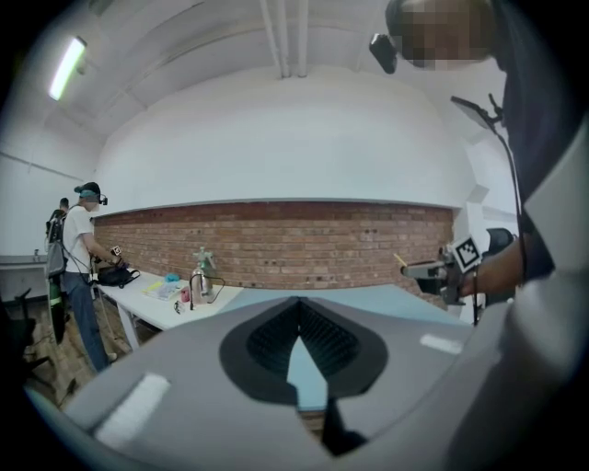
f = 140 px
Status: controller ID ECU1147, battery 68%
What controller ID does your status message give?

My controller ID is ECU1147.

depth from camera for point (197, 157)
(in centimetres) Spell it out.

ninety-one centimetres

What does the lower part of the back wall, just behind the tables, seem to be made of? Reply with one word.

Brick

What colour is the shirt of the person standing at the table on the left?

It's white.

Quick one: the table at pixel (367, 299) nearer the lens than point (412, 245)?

yes

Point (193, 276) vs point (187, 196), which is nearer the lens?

point (193, 276)

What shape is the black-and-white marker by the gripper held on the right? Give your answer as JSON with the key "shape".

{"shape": "square"}

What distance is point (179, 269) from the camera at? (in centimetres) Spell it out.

one hundred two centimetres

